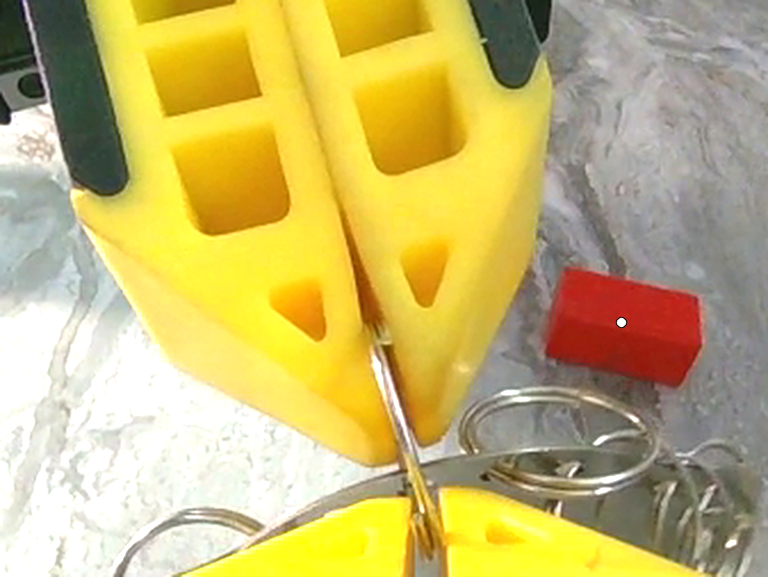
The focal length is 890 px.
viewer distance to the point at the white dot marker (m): 0.368
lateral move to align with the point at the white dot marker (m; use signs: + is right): 0.084
